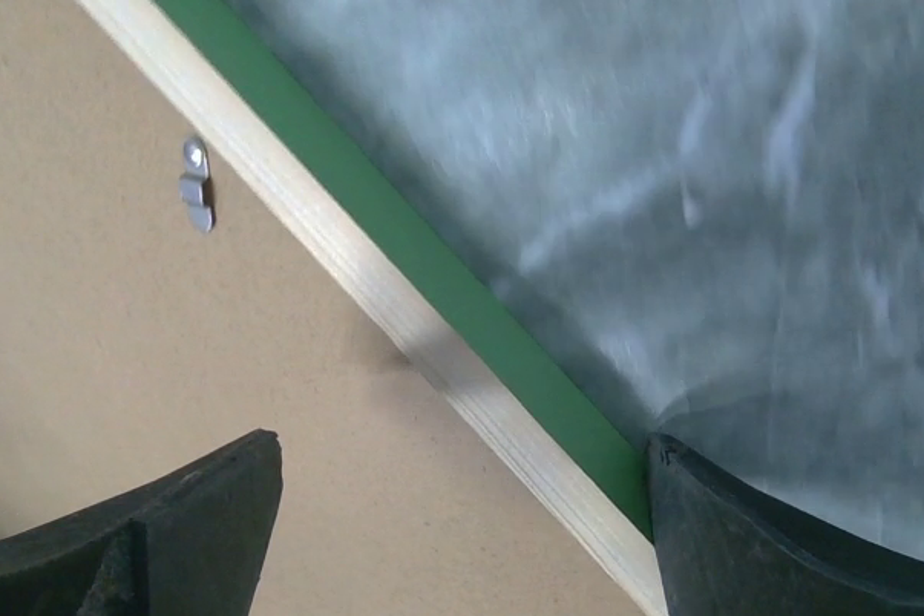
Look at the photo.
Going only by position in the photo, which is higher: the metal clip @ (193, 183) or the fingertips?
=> The metal clip @ (193, 183)
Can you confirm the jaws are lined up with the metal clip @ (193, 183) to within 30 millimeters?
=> Nope
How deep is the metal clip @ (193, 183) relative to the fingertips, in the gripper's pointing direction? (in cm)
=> 6.0 centimeters
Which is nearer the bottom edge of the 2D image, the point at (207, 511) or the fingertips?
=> The point at (207, 511)
